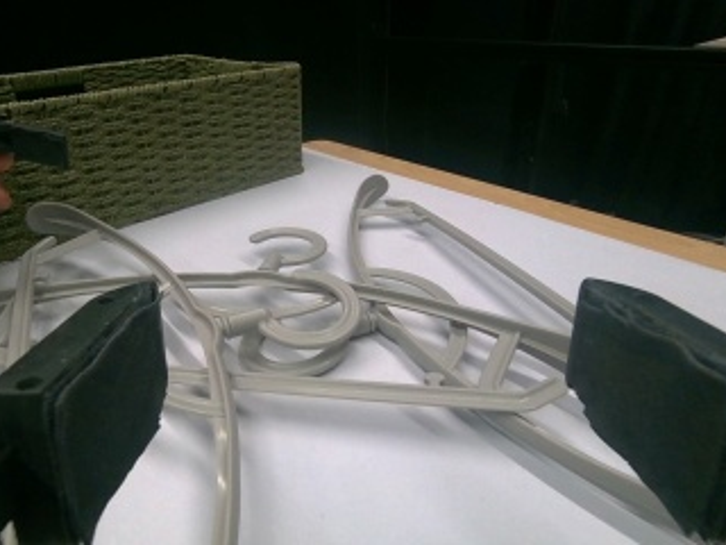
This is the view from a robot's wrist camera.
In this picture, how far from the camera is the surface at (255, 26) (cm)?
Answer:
~114.3cm.
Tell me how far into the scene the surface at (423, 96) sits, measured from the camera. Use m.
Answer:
~1.596m.
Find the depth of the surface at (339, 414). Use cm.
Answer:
~24.6cm.
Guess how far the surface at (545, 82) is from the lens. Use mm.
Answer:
~1539mm.
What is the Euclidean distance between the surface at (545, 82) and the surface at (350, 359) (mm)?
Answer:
~1510mm.
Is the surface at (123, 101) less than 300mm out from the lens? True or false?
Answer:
False.
